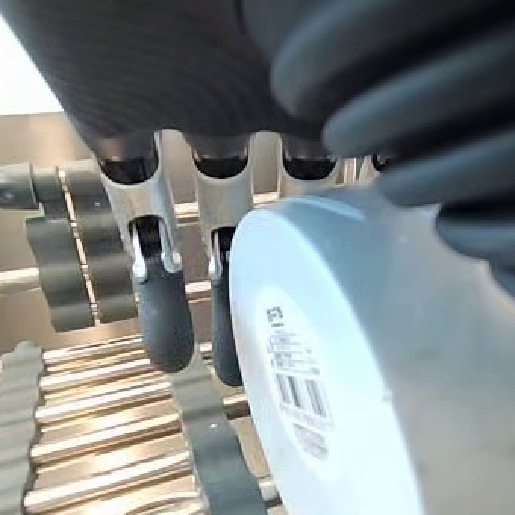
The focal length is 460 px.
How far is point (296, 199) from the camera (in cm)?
7.7
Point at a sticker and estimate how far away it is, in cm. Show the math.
Location: (293, 355)
Opposite edges: (278, 291), (314, 464)
Size in pixels = √((314 − 278)² + (464 − 291)²) = 177 px
Physical size ≈ 3.0 cm
Depth = focal length × physical size ÷ size in pixels = 460 × 3.0 ÷ 177 = 7.8 cm
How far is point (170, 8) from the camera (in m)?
0.061
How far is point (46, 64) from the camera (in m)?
0.076
